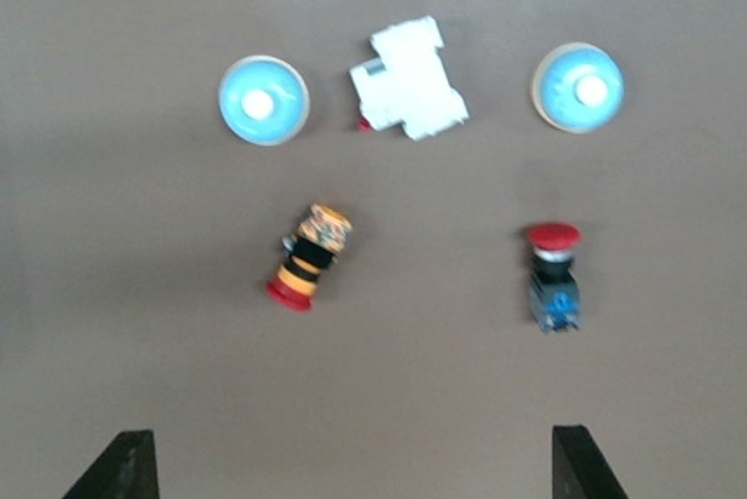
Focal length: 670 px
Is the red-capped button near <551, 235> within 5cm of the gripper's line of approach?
No.
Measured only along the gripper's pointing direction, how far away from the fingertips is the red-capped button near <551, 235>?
344mm.
